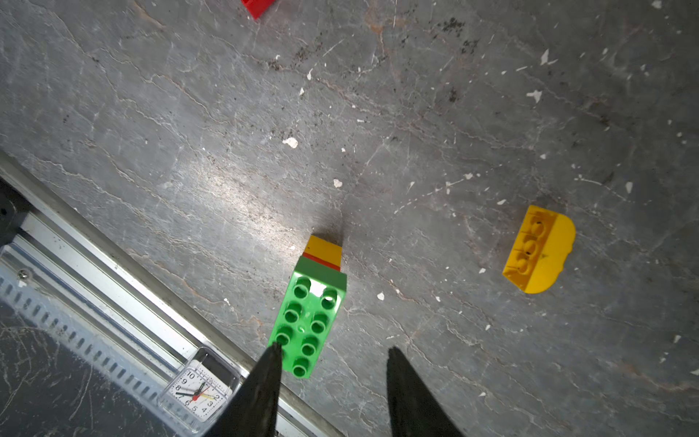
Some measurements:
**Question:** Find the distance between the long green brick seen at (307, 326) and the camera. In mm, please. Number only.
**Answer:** 144

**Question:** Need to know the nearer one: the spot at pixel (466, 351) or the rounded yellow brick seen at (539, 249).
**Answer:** rounded yellow brick seen at (539, 249)

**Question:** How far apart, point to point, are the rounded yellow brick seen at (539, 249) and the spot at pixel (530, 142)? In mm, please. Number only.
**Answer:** 82

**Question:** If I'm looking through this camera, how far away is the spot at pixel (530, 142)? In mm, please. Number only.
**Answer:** 201

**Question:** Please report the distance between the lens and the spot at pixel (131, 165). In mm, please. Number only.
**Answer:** 223

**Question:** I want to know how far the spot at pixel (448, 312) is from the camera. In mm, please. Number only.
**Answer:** 243

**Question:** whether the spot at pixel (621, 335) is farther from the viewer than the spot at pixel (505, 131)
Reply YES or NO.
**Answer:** YES

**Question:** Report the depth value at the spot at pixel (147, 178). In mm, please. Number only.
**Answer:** 225

